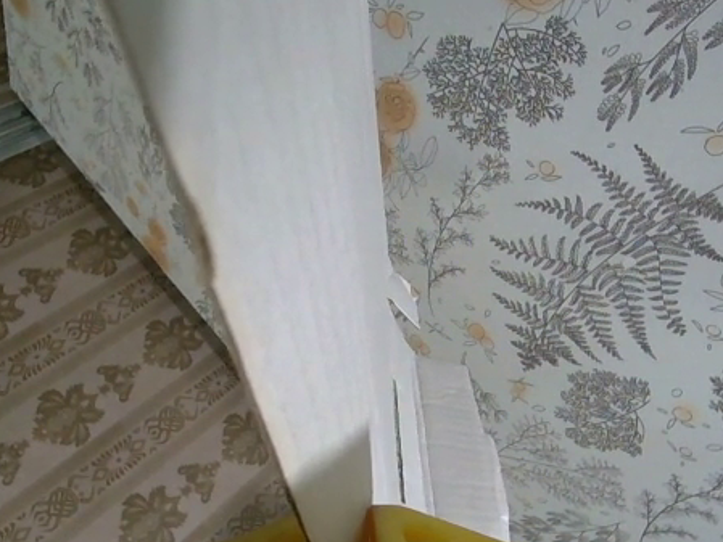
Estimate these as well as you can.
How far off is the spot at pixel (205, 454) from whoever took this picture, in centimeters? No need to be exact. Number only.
68

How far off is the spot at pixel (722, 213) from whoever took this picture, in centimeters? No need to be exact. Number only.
26

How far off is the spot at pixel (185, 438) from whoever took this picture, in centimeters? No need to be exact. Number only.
68

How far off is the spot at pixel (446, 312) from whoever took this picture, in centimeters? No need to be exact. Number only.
40

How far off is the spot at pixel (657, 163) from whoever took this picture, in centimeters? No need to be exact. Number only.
26

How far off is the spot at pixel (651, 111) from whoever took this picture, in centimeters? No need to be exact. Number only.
26

